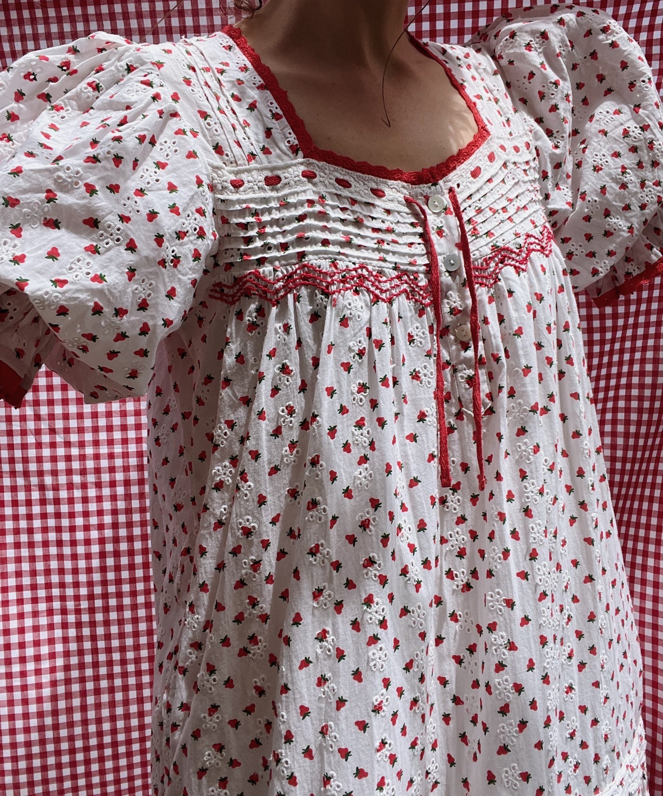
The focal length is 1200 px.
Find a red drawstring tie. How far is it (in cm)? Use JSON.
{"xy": [439, 328], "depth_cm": 107.8}
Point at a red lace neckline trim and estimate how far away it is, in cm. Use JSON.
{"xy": [348, 161], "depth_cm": 106.3}
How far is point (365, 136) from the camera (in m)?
1.096
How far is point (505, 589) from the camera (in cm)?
108.8
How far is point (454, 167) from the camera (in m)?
1.115
